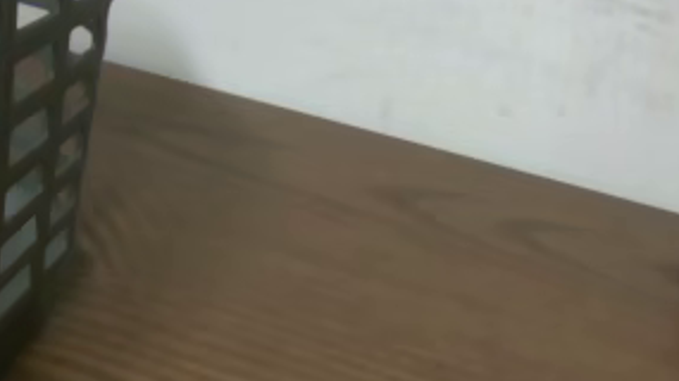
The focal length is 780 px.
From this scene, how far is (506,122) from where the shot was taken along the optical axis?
59.5 centimetres

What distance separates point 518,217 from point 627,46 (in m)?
0.148

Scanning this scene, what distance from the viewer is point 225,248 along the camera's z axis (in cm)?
43.7

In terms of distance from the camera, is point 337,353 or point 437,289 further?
point 437,289

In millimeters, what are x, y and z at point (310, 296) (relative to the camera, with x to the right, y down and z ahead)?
(-15, 57, 413)

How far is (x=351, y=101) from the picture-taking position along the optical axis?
615 millimetres

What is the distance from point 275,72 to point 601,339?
0.326 meters

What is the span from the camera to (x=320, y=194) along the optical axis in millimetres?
515

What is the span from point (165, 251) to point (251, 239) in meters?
0.051

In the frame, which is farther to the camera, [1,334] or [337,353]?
[337,353]

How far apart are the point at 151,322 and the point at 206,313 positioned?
2.7 centimetres

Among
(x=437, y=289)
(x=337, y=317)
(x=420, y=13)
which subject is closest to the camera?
(x=337, y=317)

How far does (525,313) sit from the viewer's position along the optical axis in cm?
43.4

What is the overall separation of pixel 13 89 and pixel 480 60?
0.402 meters

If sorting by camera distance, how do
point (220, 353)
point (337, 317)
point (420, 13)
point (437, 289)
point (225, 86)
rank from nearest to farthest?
1. point (220, 353)
2. point (337, 317)
3. point (437, 289)
4. point (420, 13)
5. point (225, 86)

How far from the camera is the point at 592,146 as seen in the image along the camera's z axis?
58.8cm

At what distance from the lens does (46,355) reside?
337 millimetres

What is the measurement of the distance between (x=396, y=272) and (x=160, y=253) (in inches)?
5.24

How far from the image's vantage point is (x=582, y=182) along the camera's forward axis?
1.970 feet

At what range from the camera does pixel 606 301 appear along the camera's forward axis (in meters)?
0.462

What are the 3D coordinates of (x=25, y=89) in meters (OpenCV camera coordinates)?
(-0.100, -0.032, 0.253)

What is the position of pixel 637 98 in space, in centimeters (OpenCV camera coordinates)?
(21.9, -6.7, 56.7)

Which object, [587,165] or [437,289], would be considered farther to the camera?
[587,165]
